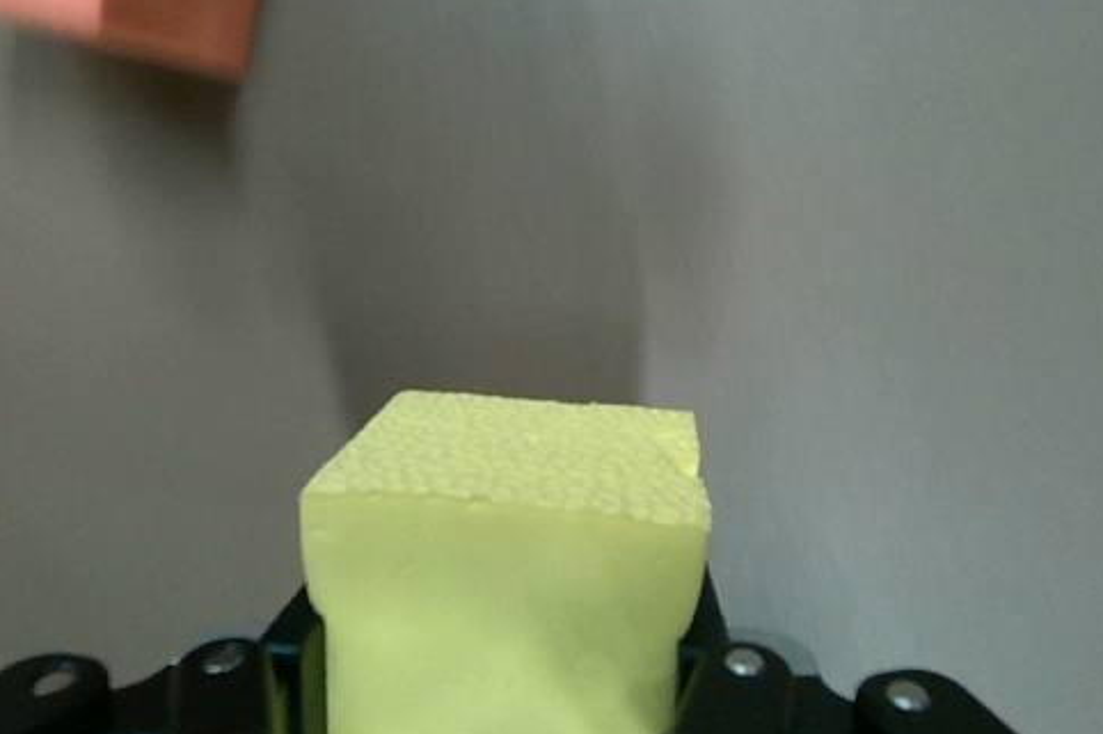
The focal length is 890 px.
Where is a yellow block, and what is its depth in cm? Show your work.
Pixel: (506, 552)
Endpoints: (315, 603), (692, 609)
Span in the image = sqrt((692 - 315)**2 + (609 - 603)**2) = 377 px
Real span ~ 5.2 cm
Distance = focal length * real span / span in the image = 890 * 5.2 / 377 = 12.3 cm
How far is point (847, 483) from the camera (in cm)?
21.2
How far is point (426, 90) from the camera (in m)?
0.208
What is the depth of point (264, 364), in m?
0.219
